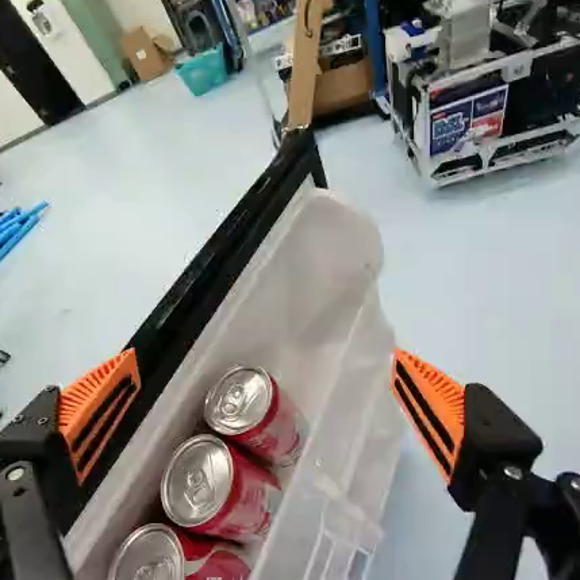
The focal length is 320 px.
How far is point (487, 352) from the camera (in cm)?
89.9
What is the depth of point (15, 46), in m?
5.138
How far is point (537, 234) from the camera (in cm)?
107.2
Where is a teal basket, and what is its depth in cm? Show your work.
Location: (202, 72)
Endpoints: (184, 82), (224, 62)
Apparent size = √((224 − 184)² + (82 − 62)²) = 45 px
True size ≈ 49.7 cm
Depth = focal length × true size / apparent size = 320 × 49.7 / 45 = 353.4 cm
